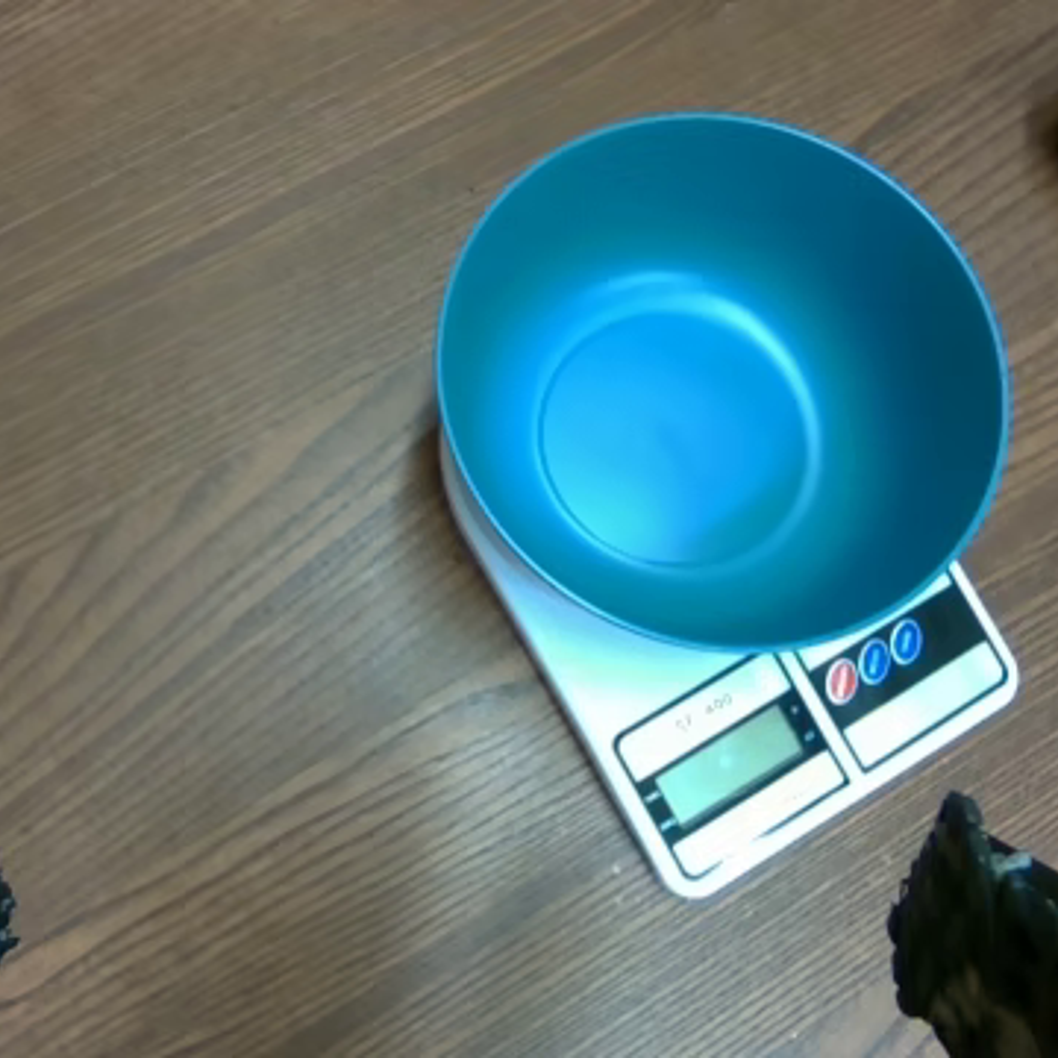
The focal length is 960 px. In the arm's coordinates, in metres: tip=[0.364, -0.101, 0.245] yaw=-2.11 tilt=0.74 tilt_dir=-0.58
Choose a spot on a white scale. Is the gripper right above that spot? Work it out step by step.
White scale: pixel (745, 745)
Going straight down, the gripper lands at: (435, 826)
Offset right in the image ≈ 0.106 m
Offset up in the image ≈ 0.028 m
Image right, in the arm's axes = (cos(yaw), sin(yaw)) = (cos(-2.11), sin(-2.11)) = (-0.513, -0.858)
Image up, in the arm's axes = (-sin(yaw), cos(yaw)) = (0.858, -0.513)
Move = offset right · image right + offset up · image up = 0.106 · (-0.513, -0.858) + 0.028 · (0.858, -0.513) = (-0.030, -0.105) m
Goal = tip + move = (0.364, -0.101) + (-0.030, -0.105) = (0.334, -0.206) m
Length of the move = √((-0.030)² + (-0.105)²) = 0.109 m
Lined up (within 0.02 m)? 0.109 ≥ 0.02, so no
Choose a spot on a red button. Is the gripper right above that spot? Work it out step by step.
Red button: pixel (841, 677)
Going straight down, the gripper lands at: (435, 826)
Offset right in the image ≈ 0.142 m
Offset up in the image ≈ 0.052 m
Image right, in the arm's axes = (cos(yaw), sin(yaw)) = (cos(-2.11), sin(-2.11)) = (-0.513, -0.858)
Image up, in the arm's axes = (-sin(yaw), cos(yaw)) = (0.858, -0.513)
Move = offset right · image right + offset up · image up = 0.142 · (-0.513, -0.858) + 0.052 · (0.858, -0.513) = (-0.028, -0.149) m
Goal = tip + move = (0.364, -0.101) + (-0.028, -0.149) = (0.336, -0.250) m
Length of the move = √((-0.028)² + (-0.149)²) = 0.152 m
Lined up (within 0.02 m)? 0.152 ≥ 0.02, so no
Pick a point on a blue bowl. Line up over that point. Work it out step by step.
Blue bowl: pixel (724, 371)
Going straight down, the gripper lands at: (435, 826)
Offset right in the image ≈ 0.099 m
Offset up in the image ≈ 0.157 m
Image right, in the arm's axes = (cos(yaw), sin(yaw)) = (cos(-2.11), sin(-2.11)) = (-0.513, -0.858)
Image up, in the arm's axes = (-sin(yaw), cos(yaw)) = (0.858, -0.513)
Move = offset right · image right + offset up · image up = 0.099 · (-0.513, -0.858) + 0.157 · (0.858, -0.513) = (0.084, -0.165) m
Goal = tip + move = (0.364, -0.101) + (0.084, -0.165) = (0.448, -0.266) m
Length of the move = √(0.084² + (-0.165)²) = 0.185 m
Lined up already (within 0.02 m)? 0.185 ≥ 0.02, so no
